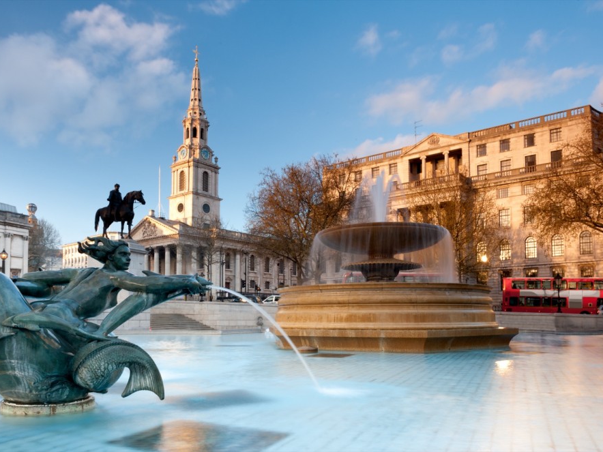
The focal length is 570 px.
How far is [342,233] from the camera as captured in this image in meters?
15.8

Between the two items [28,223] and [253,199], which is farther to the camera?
[28,223]

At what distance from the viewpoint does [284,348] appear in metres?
12.9

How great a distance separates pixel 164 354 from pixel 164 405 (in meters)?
6.11

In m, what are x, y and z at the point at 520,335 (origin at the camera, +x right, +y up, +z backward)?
(7.92, -3.98, -20.59)

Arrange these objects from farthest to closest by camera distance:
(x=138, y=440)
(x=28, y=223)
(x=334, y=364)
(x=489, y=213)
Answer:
(x=28, y=223) → (x=489, y=213) → (x=334, y=364) → (x=138, y=440)

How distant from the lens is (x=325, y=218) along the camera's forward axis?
39261 mm

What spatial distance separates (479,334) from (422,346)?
167cm

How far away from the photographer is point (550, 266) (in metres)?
53.9

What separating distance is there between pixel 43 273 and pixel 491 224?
49.5 meters

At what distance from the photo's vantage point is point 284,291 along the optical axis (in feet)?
46.1

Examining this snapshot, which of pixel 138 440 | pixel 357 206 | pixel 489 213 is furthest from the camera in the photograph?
pixel 489 213

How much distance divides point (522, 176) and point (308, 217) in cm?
2686

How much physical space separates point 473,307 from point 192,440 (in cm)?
974

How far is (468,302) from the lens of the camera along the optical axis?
40.9 ft

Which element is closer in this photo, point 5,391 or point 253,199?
point 5,391

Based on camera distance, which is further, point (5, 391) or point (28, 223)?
point (28, 223)

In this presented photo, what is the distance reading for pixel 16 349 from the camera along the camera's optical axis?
4674mm

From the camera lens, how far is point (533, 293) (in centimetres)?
4010

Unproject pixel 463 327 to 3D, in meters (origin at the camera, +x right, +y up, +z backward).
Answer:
(3.43, -2.15, -12.04)

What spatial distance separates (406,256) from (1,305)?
2797 cm

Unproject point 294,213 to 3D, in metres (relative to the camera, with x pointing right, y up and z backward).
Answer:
(-0.49, 0.84, -39.03)

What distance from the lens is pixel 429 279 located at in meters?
30.7
